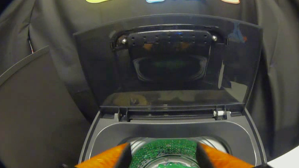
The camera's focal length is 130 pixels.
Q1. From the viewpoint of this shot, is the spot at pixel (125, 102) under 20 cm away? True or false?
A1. false

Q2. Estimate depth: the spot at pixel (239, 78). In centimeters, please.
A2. The depth is 21.6 cm.

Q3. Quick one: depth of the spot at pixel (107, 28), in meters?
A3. Close to 0.201 m.

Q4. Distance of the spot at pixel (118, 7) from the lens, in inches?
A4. About 25.6 in from the camera.

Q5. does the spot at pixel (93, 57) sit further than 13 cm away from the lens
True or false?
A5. true

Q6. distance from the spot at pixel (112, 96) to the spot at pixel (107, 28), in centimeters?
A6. Close to 17.2 cm.

